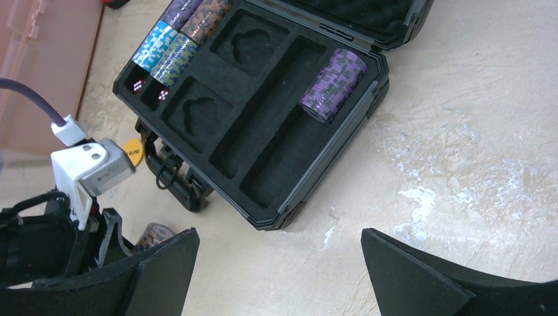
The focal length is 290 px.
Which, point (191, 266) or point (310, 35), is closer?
point (191, 266)

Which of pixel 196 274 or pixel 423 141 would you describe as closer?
pixel 423 141

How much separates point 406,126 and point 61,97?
0.547 m

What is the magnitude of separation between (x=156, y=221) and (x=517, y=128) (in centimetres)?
43.1

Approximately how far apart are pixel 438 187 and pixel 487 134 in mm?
68

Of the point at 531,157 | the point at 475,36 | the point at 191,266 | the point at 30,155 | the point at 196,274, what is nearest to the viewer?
the point at 191,266

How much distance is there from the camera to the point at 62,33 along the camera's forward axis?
0.481 m

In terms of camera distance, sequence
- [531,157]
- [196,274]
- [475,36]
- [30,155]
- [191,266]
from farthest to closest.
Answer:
[30,155] → [196,274] → [475,36] → [531,157] → [191,266]

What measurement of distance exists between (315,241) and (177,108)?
241 millimetres

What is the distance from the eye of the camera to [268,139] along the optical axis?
11.71 inches

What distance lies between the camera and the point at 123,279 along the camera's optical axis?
0.077 metres

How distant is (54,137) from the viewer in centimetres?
47.4

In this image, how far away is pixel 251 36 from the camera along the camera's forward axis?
0.369 m

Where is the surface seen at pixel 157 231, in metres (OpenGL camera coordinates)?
(-0.162, -0.089, -0.364)

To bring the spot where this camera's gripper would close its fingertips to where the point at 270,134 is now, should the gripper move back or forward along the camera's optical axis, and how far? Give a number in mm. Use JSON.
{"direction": "forward", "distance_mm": 152}

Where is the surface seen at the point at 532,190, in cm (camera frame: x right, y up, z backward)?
(22.0, -2.6, -24.9)

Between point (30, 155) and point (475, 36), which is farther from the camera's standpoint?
point (30, 155)

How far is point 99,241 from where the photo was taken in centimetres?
26.3

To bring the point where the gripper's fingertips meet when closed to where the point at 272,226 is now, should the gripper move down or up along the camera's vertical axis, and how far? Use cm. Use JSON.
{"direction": "down", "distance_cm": 2.6}

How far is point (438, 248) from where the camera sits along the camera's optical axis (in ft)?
0.869

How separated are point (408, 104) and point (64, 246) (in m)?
0.361

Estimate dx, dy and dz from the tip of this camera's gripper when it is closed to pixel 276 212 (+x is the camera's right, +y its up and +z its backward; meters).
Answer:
(-0.005, -0.013, -0.130)

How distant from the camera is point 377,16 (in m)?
0.281

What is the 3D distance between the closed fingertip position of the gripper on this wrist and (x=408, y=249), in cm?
6.4

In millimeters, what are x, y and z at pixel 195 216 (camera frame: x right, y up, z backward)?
(-115, -72, -372)

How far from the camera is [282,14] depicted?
0.332 m

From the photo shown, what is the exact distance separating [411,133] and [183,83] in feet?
0.920
